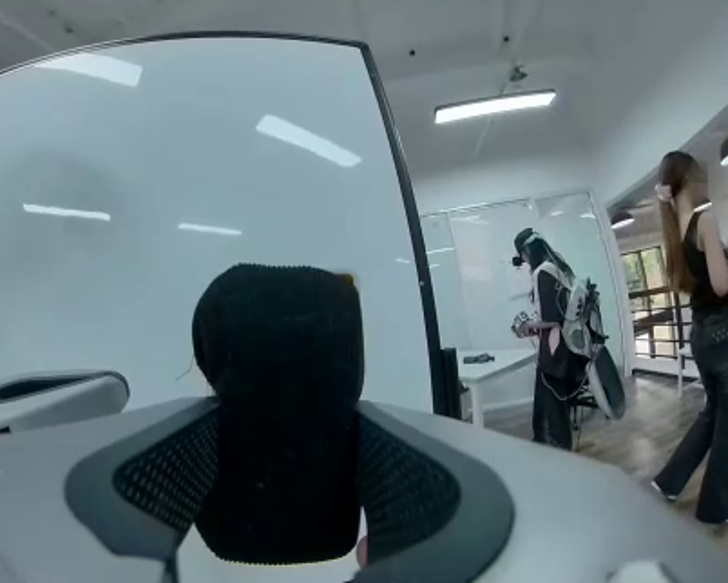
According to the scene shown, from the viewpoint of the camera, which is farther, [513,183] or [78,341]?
[513,183]

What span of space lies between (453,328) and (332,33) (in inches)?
140.36

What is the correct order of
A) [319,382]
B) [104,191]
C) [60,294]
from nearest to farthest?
1. [319,382]
2. [60,294]
3. [104,191]

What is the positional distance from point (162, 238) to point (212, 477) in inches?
11.40

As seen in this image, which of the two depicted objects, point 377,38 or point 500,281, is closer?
point 377,38

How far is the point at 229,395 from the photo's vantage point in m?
0.081

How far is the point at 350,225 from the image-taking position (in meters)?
0.359

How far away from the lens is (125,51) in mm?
251

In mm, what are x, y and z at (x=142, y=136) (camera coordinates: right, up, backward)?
(-297, 218, -257)

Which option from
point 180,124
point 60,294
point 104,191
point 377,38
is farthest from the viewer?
point 377,38

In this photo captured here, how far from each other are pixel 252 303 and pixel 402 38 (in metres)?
3.439

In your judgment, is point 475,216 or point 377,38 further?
point 475,216

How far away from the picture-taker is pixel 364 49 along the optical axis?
1.458ft

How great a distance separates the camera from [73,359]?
0.193 m

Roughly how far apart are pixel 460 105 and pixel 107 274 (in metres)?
2.942

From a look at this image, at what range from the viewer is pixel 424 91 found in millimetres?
2895

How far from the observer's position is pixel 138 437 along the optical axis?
1.83 inches

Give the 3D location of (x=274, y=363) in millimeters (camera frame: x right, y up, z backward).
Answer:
(-29, -25, -87)

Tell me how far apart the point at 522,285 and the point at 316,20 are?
12.387 feet

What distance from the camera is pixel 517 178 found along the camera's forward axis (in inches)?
141.47

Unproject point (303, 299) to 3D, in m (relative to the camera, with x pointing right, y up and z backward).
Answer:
(-0.021, -0.003, -0.095)

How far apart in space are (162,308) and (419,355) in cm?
32.6

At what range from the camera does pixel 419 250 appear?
394mm
